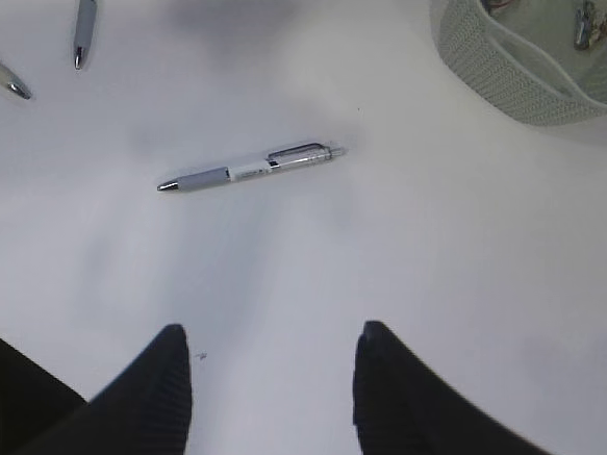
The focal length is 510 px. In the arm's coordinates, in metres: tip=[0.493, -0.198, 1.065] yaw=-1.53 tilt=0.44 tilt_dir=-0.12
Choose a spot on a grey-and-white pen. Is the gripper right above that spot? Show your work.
Grey-and-white pen: at (251, 167)
Going straight down, the gripper lands at: (237, 267)
Offset right in the picture ~ 0.011 m
Offset up in the picture ~ 0.078 m
Picture right, in the arm's axes = (cos(yaw), sin(yaw)) = (cos(-1.53), sin(-1.53)) = (0.041, -0.999)
Picture up, in the arm's axes = (-sin(yaw), cos(yaw)) = (0.999, 0.041)
Move = offset right * picture right + offset up * picture up = 0.011 * (0.041, -0.999) + 0.078 * (0.999, 0.041) = (0.078, -0.008) m
Goal = tip + move = (0.493, -0.198) + (0.078, -0.008) = (0.571, -0.206) m
Length of the move = sqrt(0.078**2 + (-0.008)**2) = 0.078 m
Lined up (within 0.02 m)? 0.078 >= 0.02, so no
